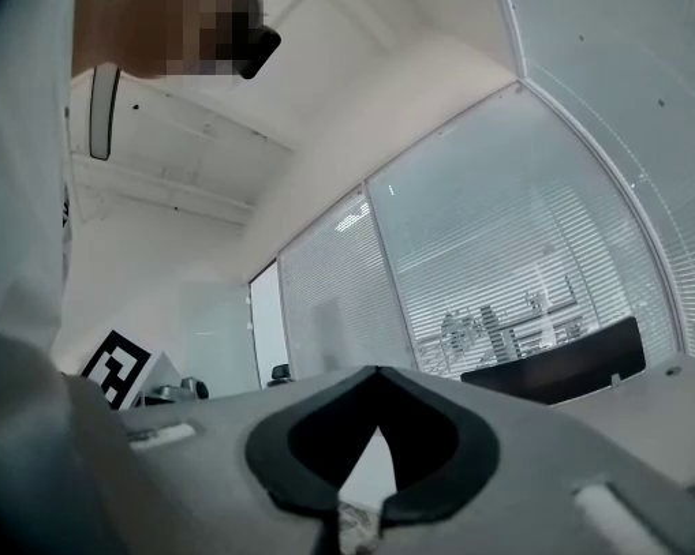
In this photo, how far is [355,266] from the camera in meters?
1.35

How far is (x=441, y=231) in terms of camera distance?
963 mm

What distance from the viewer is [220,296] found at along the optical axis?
237.5 cm

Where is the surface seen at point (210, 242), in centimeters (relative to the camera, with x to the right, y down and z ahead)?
(-181.7, -43.7, 252.7)

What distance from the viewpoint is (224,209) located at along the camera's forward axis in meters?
2.62

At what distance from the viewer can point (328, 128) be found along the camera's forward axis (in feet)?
5.75

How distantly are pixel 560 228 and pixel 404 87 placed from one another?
147.6cm

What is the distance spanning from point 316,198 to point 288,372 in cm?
162.1

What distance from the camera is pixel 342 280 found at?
1.43 m

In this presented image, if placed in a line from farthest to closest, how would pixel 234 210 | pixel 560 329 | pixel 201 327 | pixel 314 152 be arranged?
pixel 234 210
pixel 201 327
pixel 314 152
pixel 560 329

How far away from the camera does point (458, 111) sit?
35.08 inches

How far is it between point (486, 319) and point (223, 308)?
2621 mm

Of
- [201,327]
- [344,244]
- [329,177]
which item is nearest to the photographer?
[344,244]

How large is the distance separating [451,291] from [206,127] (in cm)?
275.0

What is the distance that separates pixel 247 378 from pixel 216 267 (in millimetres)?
1375

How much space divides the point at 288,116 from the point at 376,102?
1.06 meters

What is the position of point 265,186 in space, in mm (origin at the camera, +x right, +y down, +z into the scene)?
(-1117, -1189, 2555)

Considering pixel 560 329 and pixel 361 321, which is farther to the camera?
pixel 361 321

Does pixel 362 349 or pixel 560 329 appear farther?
pixel 362 349

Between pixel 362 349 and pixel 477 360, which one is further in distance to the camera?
pixel 362 349

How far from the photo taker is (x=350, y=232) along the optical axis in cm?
142.2

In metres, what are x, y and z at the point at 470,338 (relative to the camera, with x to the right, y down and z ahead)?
(0.554, 0.294, 0.831)

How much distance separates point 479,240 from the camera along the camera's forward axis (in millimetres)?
826
